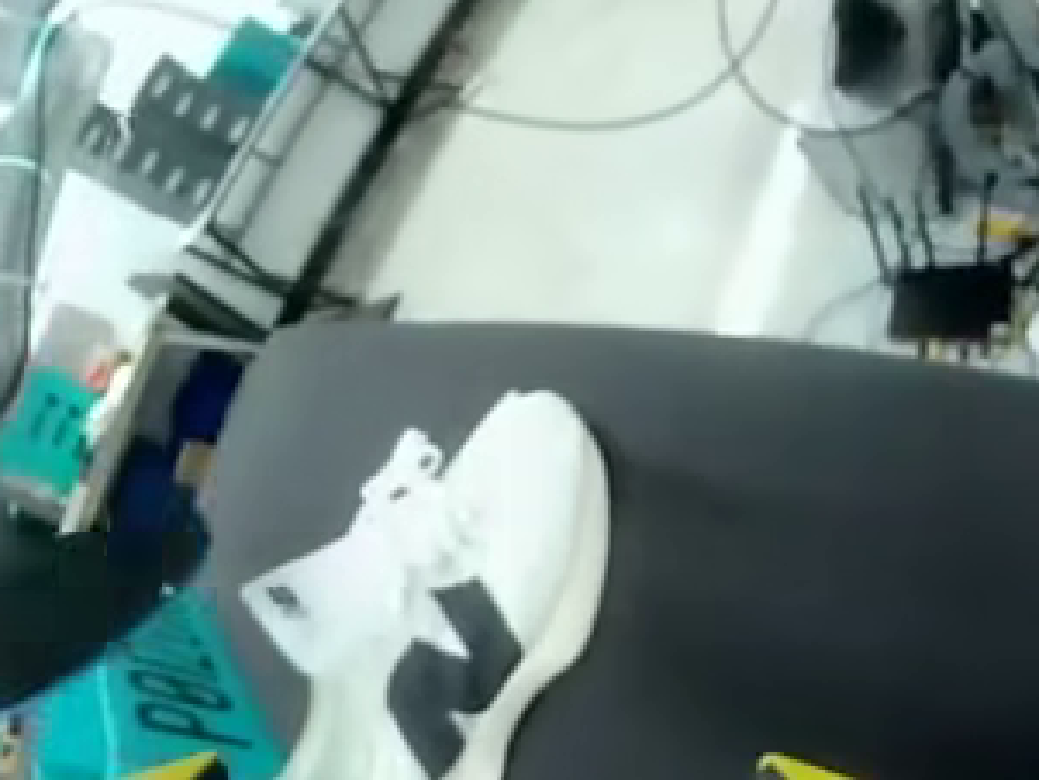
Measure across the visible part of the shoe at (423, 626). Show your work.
Actual size ≈ 14.3 cm
Edge pixels: (297, 559), (541, 689)
Apparent size = sqrt((541 - 297)^2 + (689 - 559)^2) = 276 px
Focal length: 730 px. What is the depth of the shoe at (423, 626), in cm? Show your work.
Depth = focal length * actual size / apparent size = 730 * 14.3 / 276 = 37.8 cm
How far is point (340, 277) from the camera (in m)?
3.153
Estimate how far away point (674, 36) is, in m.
1.921
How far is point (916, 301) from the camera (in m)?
0.936
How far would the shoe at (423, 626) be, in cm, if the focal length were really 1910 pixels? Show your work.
Depth = focal length * actual size / apparent size = 1910 * 14.3 / 276 = 99.0 cm
